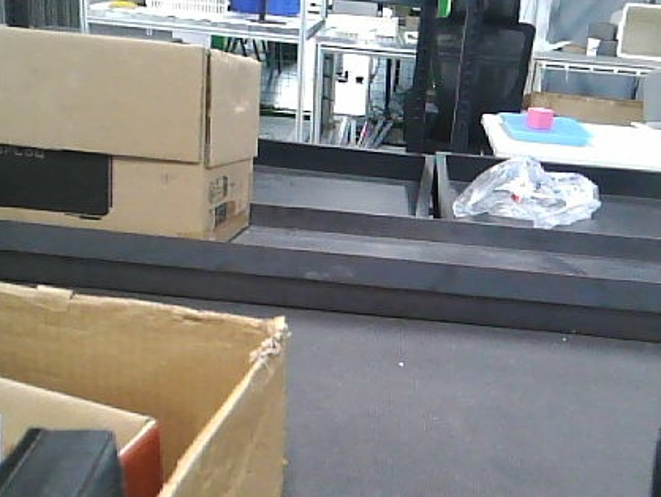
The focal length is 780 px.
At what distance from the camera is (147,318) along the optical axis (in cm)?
48.7

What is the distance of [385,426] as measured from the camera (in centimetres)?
71.7

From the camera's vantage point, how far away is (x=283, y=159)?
187.2 cm

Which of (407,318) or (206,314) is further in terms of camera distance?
(407,318)

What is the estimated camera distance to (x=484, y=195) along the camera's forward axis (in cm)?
161.8

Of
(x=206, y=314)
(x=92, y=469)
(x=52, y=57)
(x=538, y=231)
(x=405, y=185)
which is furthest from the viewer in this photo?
(x=405, y=185)

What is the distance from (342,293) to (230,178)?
0.232 metres

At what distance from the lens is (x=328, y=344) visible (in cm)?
86.5

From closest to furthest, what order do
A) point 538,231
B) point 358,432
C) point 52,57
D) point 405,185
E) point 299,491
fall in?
point 299,491
point 358,432
point 52,57
point 538,231
point 405,185

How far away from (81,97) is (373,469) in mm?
545

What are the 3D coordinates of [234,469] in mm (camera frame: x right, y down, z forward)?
(-48, 112, 396)

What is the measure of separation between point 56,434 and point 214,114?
34.28 inches

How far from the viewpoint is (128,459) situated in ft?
1.258

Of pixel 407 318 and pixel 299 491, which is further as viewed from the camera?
pixel 407 318

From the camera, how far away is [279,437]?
1.554 feet

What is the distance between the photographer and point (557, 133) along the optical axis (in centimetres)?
230.9

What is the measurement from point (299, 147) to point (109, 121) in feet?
3.124

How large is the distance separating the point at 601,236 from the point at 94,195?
71.6 cm

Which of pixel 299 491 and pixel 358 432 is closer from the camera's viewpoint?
pixel 299 491

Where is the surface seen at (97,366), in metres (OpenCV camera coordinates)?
(-0.147, 0.075, 0.505)

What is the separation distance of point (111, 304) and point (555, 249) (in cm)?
82.3

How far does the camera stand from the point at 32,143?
3.062ft

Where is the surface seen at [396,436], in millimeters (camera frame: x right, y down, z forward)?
(60, 171, 703)
